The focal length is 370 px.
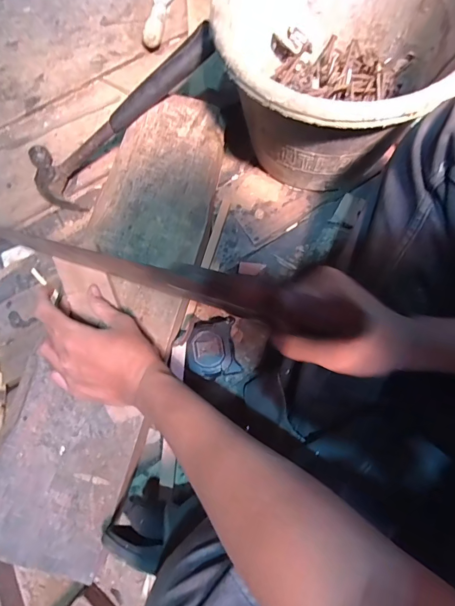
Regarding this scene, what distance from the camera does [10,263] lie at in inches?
20.83

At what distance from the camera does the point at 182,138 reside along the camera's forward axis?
479 millimetres

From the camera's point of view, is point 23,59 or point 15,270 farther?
point 23,59

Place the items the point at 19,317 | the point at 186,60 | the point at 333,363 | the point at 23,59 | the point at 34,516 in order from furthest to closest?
1. the point at 23,59
2. the point at 19,317
3. the point at 186,60
4. the point at 34,516
5. the point at 333,363

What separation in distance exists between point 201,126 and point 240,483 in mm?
429

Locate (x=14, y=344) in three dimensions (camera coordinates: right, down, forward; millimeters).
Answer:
(-283, 56, 489)

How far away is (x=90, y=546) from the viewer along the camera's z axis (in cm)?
36.7

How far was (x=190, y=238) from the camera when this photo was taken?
1.466ft

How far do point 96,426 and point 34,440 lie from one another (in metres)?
0.07

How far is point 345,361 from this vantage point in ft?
0.87

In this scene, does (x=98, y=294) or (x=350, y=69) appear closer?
(x=98, y=294)

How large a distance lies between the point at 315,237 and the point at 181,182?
20.5cm

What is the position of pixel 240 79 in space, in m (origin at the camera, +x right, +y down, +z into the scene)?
(0.013, -0.218, 0.366)

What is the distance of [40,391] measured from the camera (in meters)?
0.40

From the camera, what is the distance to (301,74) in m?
0.50

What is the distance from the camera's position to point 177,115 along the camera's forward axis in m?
0.49

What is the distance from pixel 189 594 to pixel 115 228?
365mm

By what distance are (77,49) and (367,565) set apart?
30.17 inches

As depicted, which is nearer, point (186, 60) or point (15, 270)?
point (186, 60)

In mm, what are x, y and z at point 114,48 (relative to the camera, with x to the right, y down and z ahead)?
(-185, -416, 610)

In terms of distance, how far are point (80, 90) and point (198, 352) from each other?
1.533ft

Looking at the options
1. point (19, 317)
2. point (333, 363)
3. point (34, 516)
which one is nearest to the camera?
point (333, 363)

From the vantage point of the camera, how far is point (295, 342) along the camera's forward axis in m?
0.27
